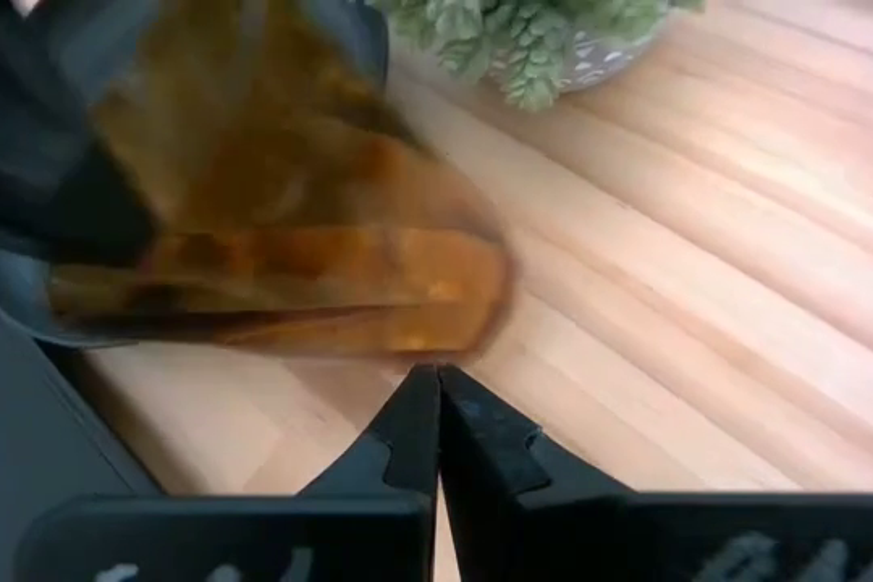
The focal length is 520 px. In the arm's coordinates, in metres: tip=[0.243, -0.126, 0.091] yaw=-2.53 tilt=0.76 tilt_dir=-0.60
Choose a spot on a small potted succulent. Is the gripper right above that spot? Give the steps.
Small potted succulent: pixel (547, 46)
Spot straight below the gripper: (499, 426)
Offset right in the picture ≈ 0.030 m
Offset up in the picture ≈ 0.106 m
Picture right, in the arm's axes = (cos(yaw), sin(yaw)) = (cos(-2.53), sin(-2.53)) = (-0.819, -0.574)
Picture up, in the arm's axes = (-sin(yaw), cos(yaw)) = (0.574, -0.819)
Move = offset right × picture right + offset up × picture up = 0.030 × (-0.819, -0.574) + 0.106 × (0.574, -0.819) = (0.036, -0.104) m
Target = tip + move = (0.243, -0.126) + (0.036, -0.104) = (0.279, -0.230) m
Length of the move = √(0.036² + (-0.104)²) = 0.110 m
Lined up (within 0.02 m)? 0.110 ≥ 0.02, so no
